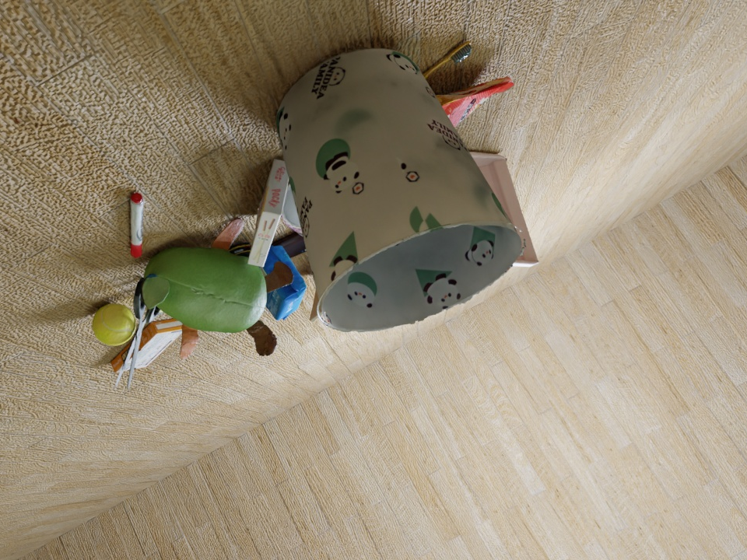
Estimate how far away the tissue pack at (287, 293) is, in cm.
120.0
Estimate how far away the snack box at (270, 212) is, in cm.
98.6
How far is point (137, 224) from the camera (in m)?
0.892
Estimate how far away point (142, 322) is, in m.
1.080
